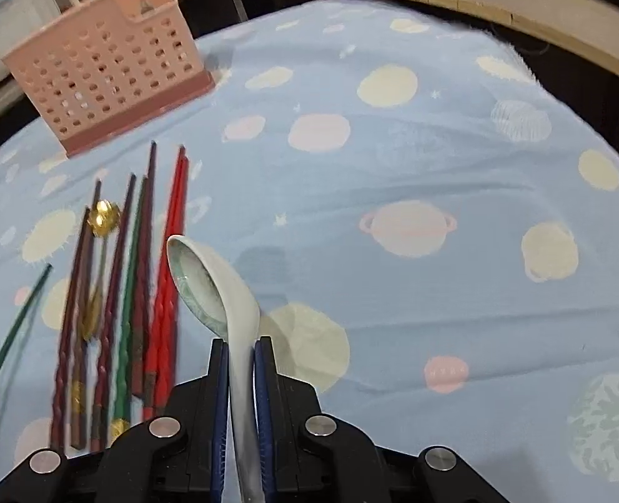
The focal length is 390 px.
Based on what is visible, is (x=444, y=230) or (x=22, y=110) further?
(x=22, y=110)

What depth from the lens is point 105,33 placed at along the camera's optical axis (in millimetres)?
286

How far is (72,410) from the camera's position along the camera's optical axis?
0.169m

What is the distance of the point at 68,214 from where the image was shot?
291mm

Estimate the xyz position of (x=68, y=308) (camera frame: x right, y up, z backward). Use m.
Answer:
(-0.157, -0.038, -0.217)

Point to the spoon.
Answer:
[215,293]

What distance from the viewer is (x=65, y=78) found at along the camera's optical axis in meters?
0.300

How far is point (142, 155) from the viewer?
318mm

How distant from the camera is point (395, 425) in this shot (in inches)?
5.71

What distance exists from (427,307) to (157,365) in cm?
13.5

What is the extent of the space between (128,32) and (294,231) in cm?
26.2

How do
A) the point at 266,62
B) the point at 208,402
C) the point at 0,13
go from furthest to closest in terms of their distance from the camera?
1. the point at 0,13
2. the point at 266,62
3. the point at 208,402

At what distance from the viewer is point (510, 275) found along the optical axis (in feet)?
0.579

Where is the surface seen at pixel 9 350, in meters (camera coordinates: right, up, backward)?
(-0.209, -0.071, -0.207)

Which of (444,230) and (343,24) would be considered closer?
(444,230)

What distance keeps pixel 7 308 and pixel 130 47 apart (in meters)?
0.264

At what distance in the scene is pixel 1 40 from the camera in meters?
0.492

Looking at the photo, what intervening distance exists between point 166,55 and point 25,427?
344mm
